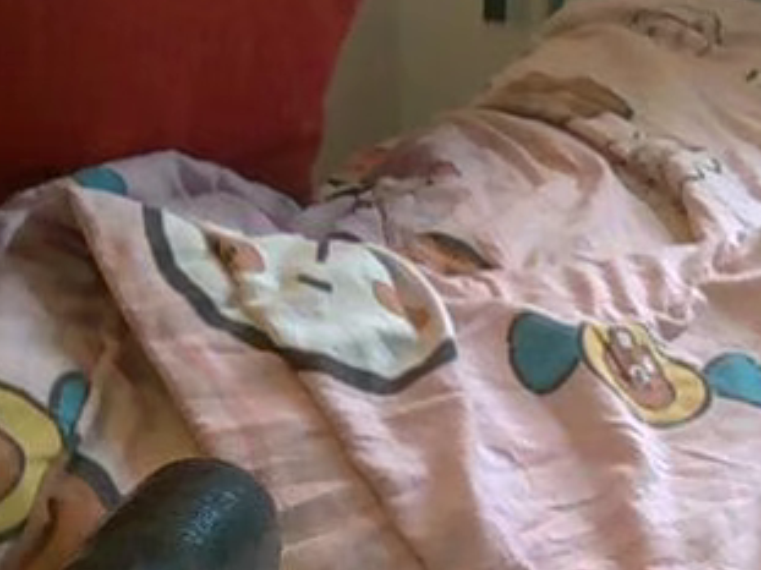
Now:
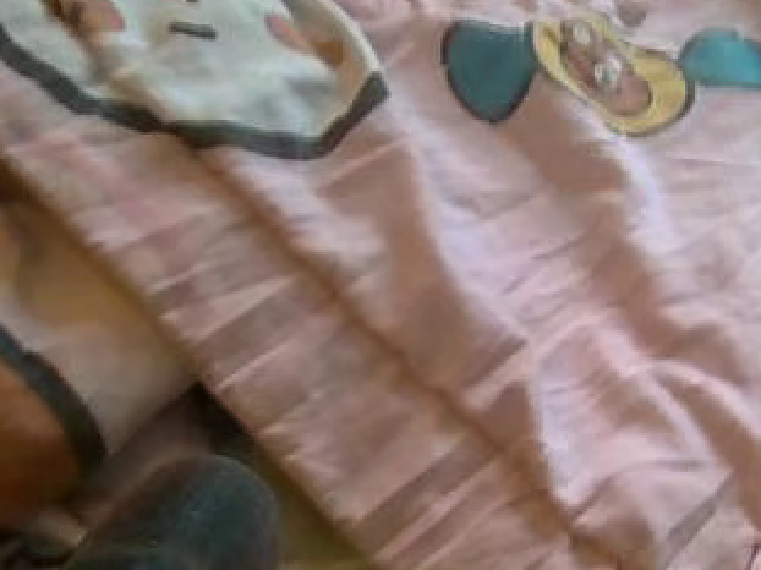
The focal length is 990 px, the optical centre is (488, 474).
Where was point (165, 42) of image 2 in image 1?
[291, 287]
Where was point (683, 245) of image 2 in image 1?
[679, 519]
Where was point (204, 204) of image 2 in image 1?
[292, 412]
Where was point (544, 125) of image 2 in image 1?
[580, 403]
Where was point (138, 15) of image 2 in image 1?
[276, 264]
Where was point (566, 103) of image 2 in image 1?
[602, 390]
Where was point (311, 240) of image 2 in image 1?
[370, 456]
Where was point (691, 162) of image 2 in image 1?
[697, 454]
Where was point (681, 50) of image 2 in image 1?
[705, 365]
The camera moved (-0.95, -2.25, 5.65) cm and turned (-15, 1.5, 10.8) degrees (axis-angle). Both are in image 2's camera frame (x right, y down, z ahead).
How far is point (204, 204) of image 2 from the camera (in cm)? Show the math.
Match in image 1: (292, 412)
Lens distortion: small
Without the rotation = (292, 412) rotated by (15, -1.5, -10.8) degrees = (221, 185)
Shift in y = 185 − 204 = -19 px
Pixels from centre = 185 − 474 = -289 px
Depth = (focal length × move down − pixels from centre × move ahead) ÷ shift = (990 × (-2.25) − (-289) × 5.65) ÷ (-19) = (-2227.5 − (-1632.85)) ÷ (-19) = -594.65 ÷ (-19) = 31.3 cm
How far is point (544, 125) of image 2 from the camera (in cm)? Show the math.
Match in image 1: (580, 403)
Lens distortion: small
Without the rotation = (580, 403) rotated by (15, -1.5, -10.8) degrees = (517, 118)
Shift in x = 517 − 544 = -27 px
Pixels from centre = 517 − 488 = 29 px
Depth = (focal length × move right − pixels from centre × move ahead) ÷ shift = (990 × (-0.95) − 29 × 5.65) ÷ (-27) = (-940.5 − 163.85) ÷ (-27) = -1104.35 ÷ (-27) = 40.9 cm
